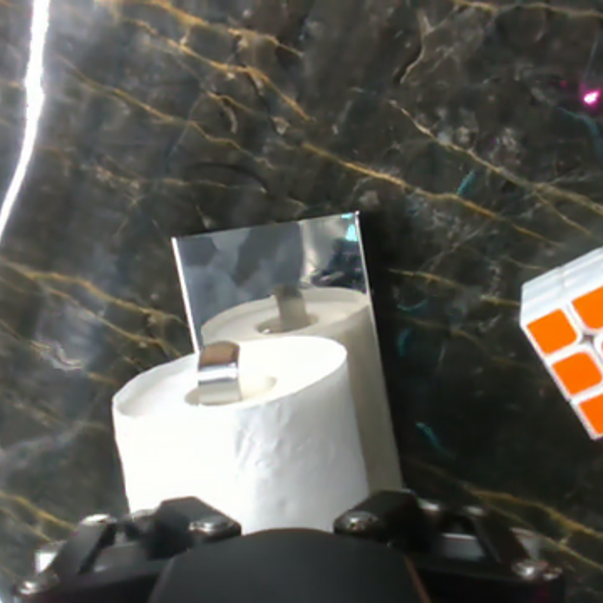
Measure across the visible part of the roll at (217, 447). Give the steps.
Physical size ≈ 9.6 cm
Edges: (121, 463), (356, 425)
Apparent size = sqrt((356 - 121)^2 + (463 - 425)^2) = 238 px
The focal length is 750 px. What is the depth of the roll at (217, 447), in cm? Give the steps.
Distance = focal length * physical size / apparent size = 750 * 9.6 / 238 = 30.3 cm
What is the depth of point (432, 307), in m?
0.356
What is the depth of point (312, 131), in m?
0.352
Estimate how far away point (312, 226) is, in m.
0.357
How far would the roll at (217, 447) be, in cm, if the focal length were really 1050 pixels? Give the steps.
Distance = focal length * physical size / apparent size = 1050 * 9.6 / 238 = 42.4 cm
